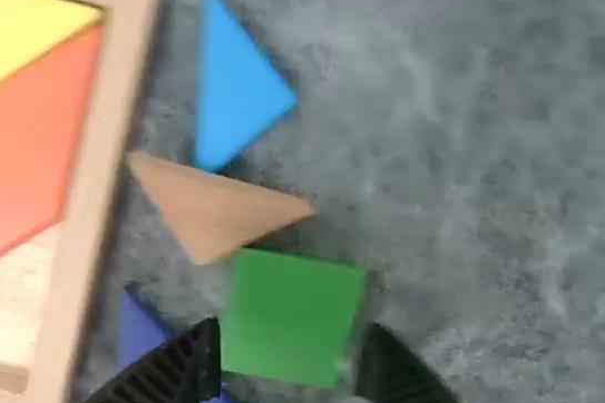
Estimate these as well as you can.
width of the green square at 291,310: 0.035 metres
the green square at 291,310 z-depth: 0.139 metres
